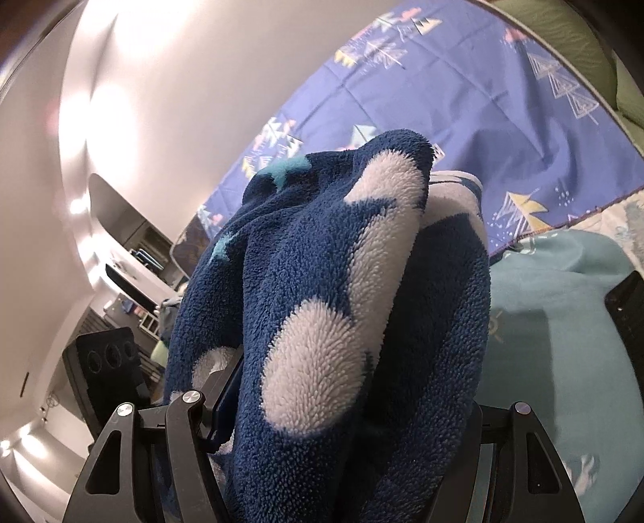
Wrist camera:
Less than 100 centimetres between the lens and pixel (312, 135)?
Yes

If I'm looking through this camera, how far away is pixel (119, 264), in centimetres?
Approximately 246.4 centimetres

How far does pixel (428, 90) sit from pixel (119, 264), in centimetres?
Approximately 358.8 centimetres

